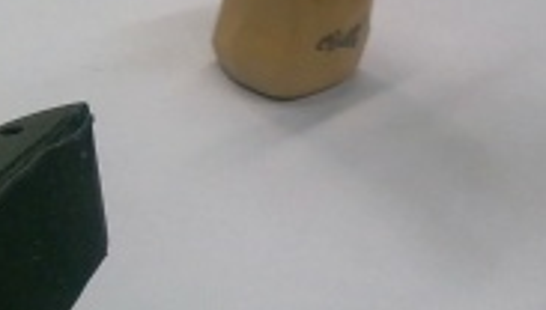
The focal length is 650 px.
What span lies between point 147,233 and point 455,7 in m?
0.318

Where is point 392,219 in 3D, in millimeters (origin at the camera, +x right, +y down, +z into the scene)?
(51, 27, 271)

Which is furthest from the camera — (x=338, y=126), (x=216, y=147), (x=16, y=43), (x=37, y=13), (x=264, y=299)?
(x=37, y=13)

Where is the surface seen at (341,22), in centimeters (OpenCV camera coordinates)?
(3.5, -6.7, 32.1)

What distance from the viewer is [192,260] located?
24.1cm

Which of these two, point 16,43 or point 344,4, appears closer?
point 344,4

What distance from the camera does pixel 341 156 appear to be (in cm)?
30.2

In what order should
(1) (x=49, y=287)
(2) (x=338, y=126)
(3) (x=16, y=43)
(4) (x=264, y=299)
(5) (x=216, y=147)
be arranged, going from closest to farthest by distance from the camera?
(1) (x=49, y=287) < (4) (x=264, y=299) < (5) (x=216, y=147) < (2) (x=338, y=126) < (3) (x=16, y=43)

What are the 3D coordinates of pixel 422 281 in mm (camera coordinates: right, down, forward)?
(57, 48, 243)

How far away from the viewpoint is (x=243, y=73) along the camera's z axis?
1.090 feet

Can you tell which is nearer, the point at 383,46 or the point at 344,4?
the point at 344,4

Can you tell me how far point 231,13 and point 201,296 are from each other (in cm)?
15.6

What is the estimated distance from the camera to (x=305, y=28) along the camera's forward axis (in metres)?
0.311

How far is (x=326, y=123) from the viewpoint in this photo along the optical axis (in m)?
0.324

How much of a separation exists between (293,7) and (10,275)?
0.817ft

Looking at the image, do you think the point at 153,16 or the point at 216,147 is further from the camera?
the point at 153,16

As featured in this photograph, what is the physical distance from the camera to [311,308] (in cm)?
22.8

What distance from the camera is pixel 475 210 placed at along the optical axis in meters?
0.281

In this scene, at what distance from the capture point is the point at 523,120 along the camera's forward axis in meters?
0.348

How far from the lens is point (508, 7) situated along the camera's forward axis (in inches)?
18.95

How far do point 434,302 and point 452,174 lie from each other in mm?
82

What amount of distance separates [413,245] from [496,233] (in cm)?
4.0

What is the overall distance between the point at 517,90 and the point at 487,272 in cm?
16.3
